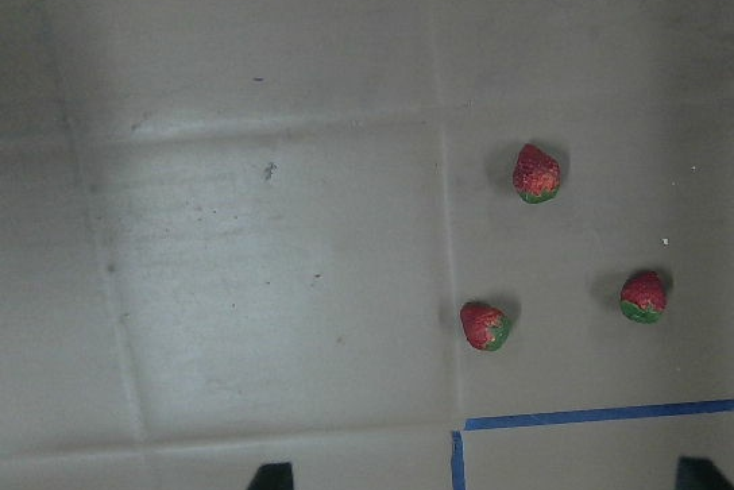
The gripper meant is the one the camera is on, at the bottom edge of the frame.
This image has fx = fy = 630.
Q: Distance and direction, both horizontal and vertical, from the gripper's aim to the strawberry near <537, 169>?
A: right by 5.3 cm; up by 8.5 cm
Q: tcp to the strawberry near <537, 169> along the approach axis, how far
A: about 25.9 cm
